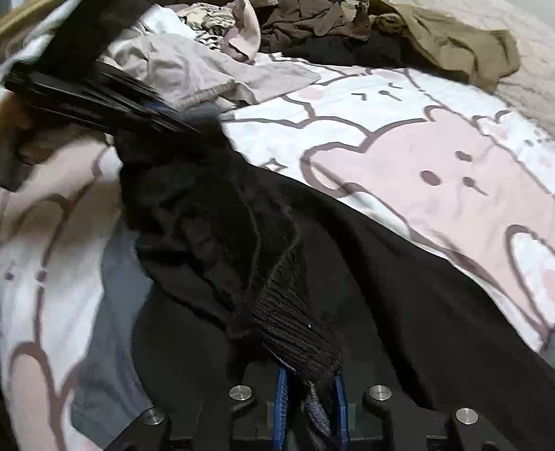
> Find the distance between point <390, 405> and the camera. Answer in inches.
2.4 in.
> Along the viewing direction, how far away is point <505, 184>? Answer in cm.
25.5 cm.
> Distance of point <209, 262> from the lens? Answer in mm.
162 mm.
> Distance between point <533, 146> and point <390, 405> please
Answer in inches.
20.7 in.
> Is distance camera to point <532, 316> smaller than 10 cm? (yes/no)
No.
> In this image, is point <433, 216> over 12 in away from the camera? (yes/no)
No.
